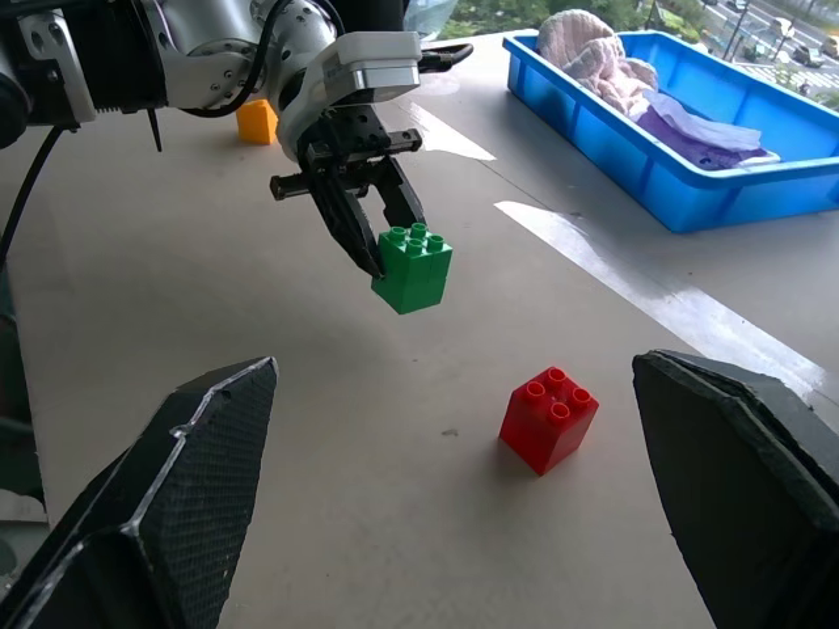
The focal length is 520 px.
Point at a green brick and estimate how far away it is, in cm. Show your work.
Pixel: (414, 254)
Endpoints: (404, 313), (419, 225)
Apparent size = sqrt((419 - 404)^2 + (313 - 225)^2) = 89 px
True size ≈ 4.8 cm
Distance from the camera = focal length * true size / apparent size = 520 * 4.8 / 89 = 28.0 cm
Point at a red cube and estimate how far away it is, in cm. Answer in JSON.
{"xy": [548, 416], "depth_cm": 23.0}
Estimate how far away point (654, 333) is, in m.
0.32
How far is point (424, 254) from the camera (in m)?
0.27
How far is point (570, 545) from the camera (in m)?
0.22
